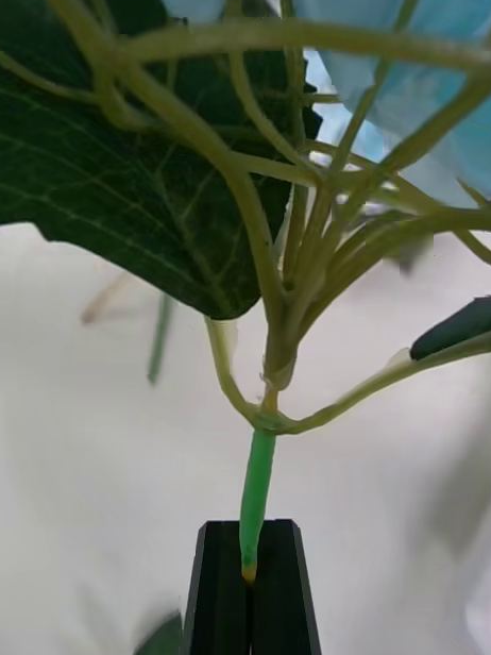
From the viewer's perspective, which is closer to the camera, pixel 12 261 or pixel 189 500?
pixel 189 500

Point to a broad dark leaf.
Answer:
[130, 164]

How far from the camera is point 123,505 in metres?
0.313

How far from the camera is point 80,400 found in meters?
0.328

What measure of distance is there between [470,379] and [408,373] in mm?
39

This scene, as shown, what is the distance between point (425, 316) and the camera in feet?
0.905

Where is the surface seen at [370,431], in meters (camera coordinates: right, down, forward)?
(0.083, 0.069, 0.278)

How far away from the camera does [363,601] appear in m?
0.271

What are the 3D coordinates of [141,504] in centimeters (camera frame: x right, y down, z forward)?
(-7.7, 13.2, 31.0)

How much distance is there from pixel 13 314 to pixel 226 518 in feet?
0.787

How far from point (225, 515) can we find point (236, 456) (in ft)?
0.139

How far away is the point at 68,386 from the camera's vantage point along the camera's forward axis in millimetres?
331

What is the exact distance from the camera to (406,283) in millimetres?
280

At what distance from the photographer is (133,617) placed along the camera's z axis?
30.5 cm

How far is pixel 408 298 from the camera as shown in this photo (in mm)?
279

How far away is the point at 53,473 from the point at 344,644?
0.242m

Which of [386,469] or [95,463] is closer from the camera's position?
[386,469]
